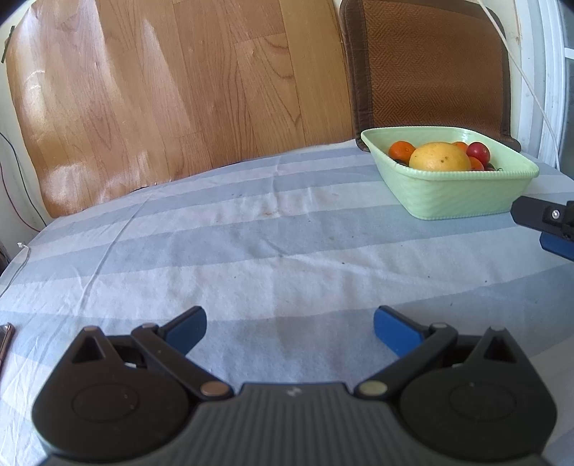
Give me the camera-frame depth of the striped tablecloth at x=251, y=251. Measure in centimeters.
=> Roughly 22.8 cm.
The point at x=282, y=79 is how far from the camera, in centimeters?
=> Roughly 39.2 cm.
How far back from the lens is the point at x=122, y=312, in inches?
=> Roughly 7.5 in.
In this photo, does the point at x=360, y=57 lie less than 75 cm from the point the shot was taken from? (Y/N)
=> Y.
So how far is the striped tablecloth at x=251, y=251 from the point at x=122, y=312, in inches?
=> Roughly 5.0 in.
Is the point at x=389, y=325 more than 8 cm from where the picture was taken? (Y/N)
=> Y.
